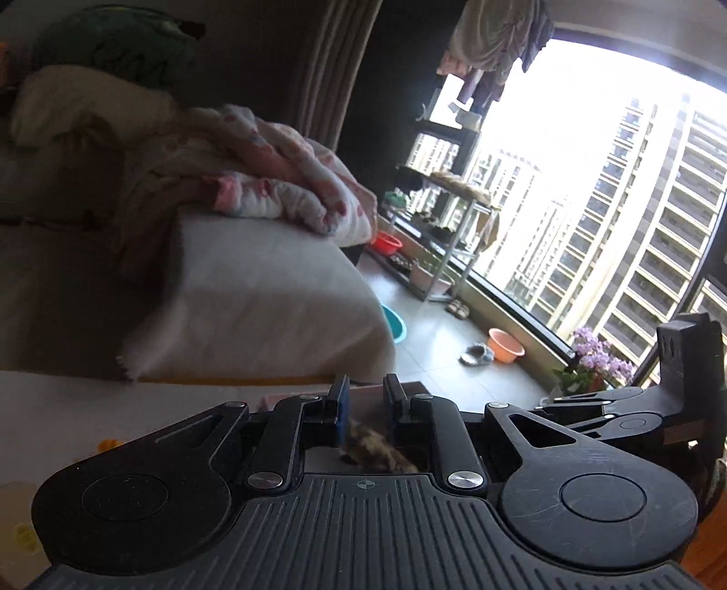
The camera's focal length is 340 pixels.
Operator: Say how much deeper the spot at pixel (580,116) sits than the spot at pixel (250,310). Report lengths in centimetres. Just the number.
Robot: 146
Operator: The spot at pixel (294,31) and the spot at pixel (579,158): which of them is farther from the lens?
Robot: spot at pixel (579,158)
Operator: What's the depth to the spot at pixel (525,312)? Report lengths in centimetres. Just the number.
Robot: 215
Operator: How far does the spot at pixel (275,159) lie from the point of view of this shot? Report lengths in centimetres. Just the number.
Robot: 47
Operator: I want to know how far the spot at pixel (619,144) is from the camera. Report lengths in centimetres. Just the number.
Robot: 165
